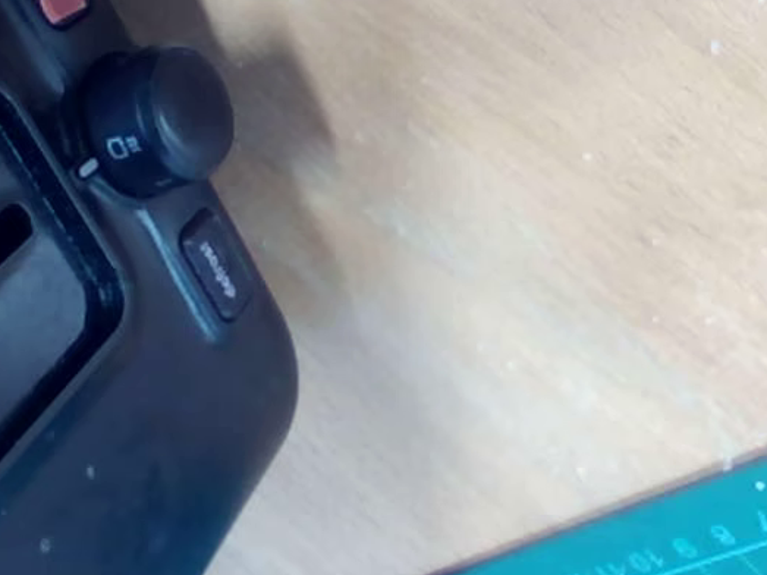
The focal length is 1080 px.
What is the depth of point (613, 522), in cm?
35.0
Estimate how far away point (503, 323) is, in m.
0.33
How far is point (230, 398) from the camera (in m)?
0.29
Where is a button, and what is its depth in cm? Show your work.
Position in the image: (222, 272)
Edges: (194, 220), (241, 308)
Apparent span = √((241 − 194)² + (308 − 220)²) = 100 px
Physical span ≈ 2.8 cm
Depth = focal length × physical span / apparent span = 1080 × 2.8 / 100 = 30.2 cm
